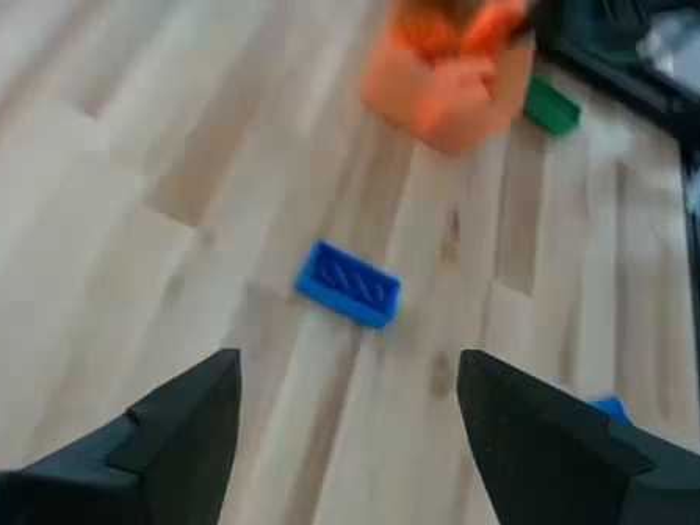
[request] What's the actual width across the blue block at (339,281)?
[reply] 0.037 metres or so.
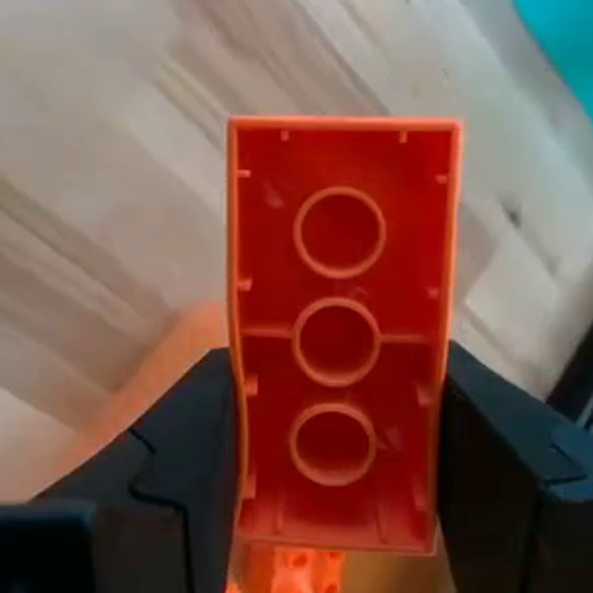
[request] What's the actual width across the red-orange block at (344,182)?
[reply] 0.030 metres or so.
